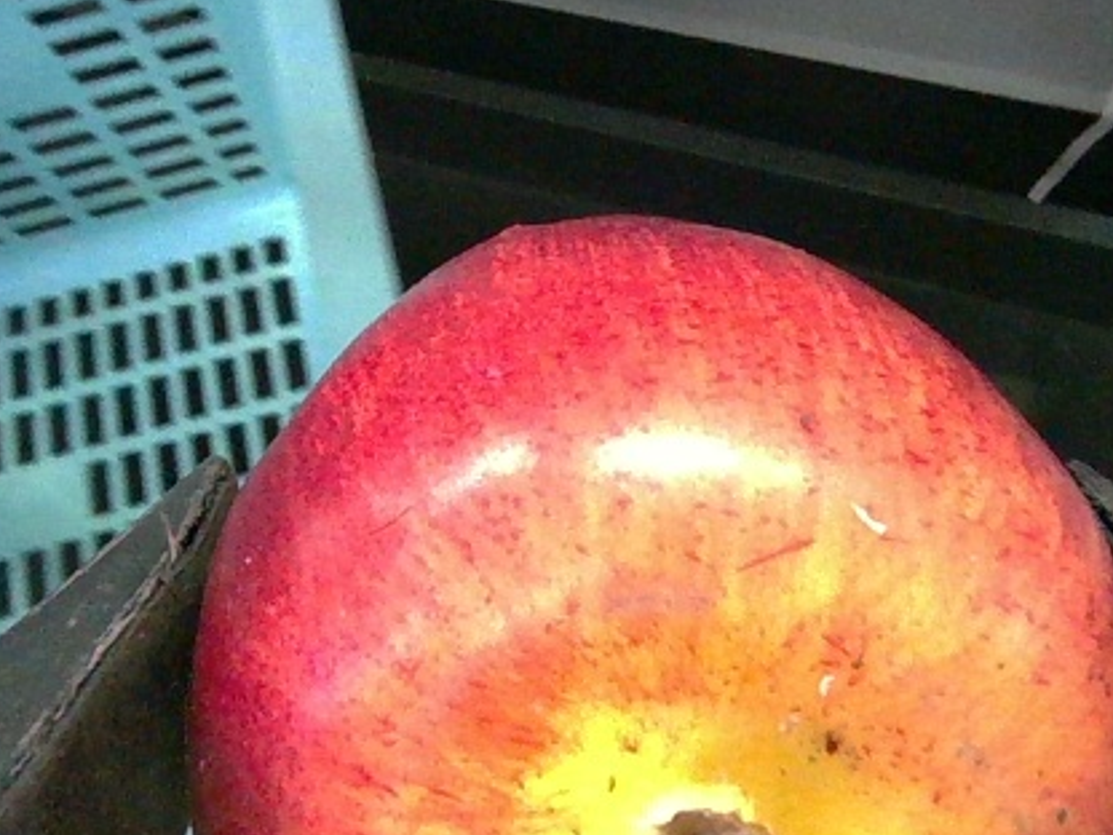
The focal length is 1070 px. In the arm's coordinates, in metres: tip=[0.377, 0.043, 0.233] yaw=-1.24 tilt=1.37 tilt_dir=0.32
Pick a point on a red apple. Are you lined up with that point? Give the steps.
Red apple: pixel (664, 496)
Where the gripper would land if lowered vertically: (640, 503)
Error right in the image ≈ -0.001 m
Error up in the image ≈ -0.020 m
Image right, in the arm's axes = (cos(yaw), sin(yaw)) = (cos(-1.24), sin(-1.24)) = (0.325, -0.946)
Image up, in the arm's axes = (-sin(yaw), cos(yaw)) = (0.946, 0.325)
Move = error right * image right + error up * image up = -0.001 * (0.325, -0.946) + (-0.020) * (0.946, 0.325) = (-0.019, -0.006) m
Goal = tip + move = (0.377, 0.043) + (-0.019, -0.006) = (0.358, 0.037) m
Distance to move = sqrt((-0.019)^2 + (-0.006)^2) = 0.01992 m
Lined up (within 0.02 m)? 0.01992 < 0.02, so yes
